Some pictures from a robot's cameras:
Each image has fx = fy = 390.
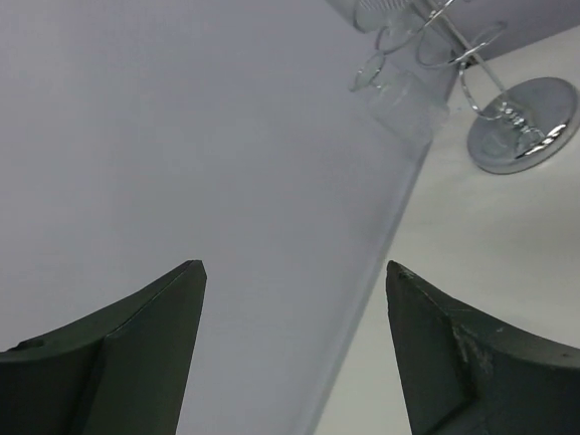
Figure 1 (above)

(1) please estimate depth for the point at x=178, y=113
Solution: About 52.1 centimetres
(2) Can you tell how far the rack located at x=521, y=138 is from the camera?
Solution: About 51.5 centimetres
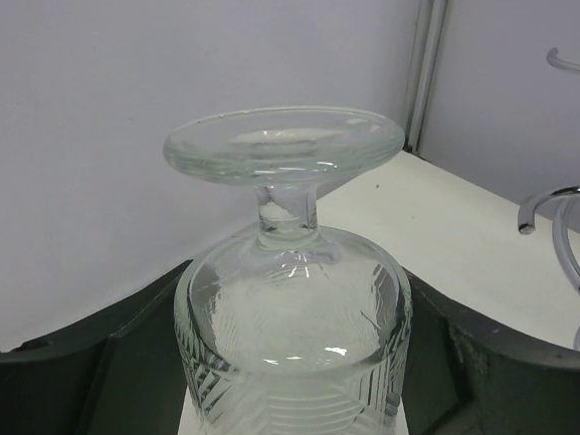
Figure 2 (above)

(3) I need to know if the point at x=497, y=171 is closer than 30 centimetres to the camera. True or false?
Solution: False
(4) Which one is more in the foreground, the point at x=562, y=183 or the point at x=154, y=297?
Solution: The point at x=154, y=297
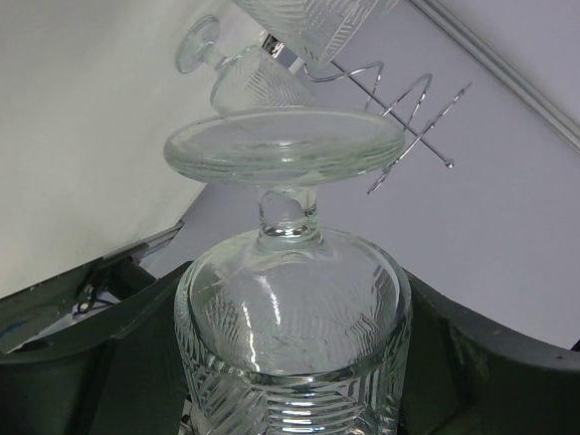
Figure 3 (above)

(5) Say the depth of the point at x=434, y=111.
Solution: About 89.9 centimetres
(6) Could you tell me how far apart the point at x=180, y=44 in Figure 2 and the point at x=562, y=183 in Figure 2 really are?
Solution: About 47.7 centimetres
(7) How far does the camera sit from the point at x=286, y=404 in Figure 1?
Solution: About 57.6 centimetres
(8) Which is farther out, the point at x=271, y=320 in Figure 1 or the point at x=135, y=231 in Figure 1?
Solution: The point at x=271, y=320 in Figure 1
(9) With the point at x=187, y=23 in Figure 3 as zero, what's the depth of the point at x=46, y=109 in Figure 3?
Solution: About -7.2 centimetres
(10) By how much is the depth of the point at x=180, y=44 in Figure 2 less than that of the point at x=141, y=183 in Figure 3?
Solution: 13.7 centimetres
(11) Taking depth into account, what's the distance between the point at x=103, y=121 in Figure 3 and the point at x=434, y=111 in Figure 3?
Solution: About 78.3 centimetres
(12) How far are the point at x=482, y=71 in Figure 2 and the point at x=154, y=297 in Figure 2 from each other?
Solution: About 54.1 centimetres
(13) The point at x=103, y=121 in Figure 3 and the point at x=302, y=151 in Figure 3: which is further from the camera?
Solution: The point at x=103, y=121 in Figure 3
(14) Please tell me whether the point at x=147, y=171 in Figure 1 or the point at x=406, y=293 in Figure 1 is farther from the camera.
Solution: The point at x=147, y=171 in Figure 1
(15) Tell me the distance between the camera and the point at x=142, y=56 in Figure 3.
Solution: About 28.4 centimetres
